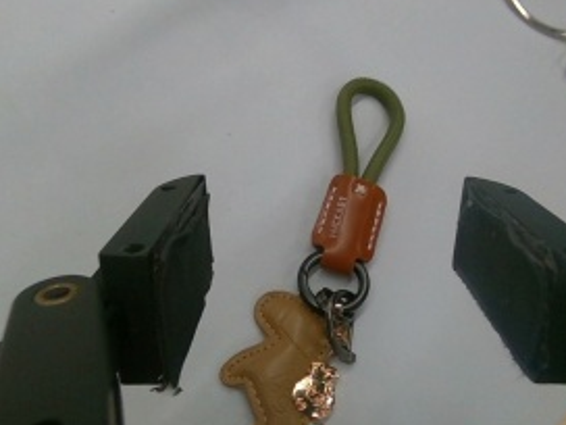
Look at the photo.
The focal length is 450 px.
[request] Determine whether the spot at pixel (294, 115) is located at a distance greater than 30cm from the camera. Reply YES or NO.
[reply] NO.
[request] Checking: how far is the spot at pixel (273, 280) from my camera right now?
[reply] Approximately 17.9cm.
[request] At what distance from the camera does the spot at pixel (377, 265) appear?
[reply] Approximately 18.6cm.
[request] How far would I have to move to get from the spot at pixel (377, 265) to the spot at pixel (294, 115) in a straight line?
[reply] Approximately 8.2cm.
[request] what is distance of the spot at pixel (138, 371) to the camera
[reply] Approximately 7.9cm.
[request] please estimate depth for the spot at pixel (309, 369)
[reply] Approximately 16.0cm.
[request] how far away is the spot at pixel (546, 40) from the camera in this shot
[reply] Approximately 25.9cm.
